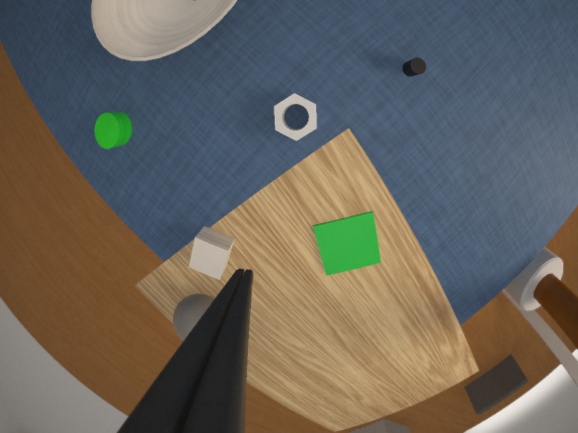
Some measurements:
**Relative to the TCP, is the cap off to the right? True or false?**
true

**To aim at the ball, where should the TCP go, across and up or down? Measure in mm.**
It needs 79 millimetres left and 95 millimetres down.

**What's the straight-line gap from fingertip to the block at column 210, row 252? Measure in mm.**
I estimate 104 millimetres.

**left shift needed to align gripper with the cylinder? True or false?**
true

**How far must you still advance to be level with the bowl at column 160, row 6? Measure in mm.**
Looks like 97 millimetres.

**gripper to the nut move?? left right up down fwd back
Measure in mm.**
Move 12 millimetres right, 79 millimetres up and 87 millimetres forward.

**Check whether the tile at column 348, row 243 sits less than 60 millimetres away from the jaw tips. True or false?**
false

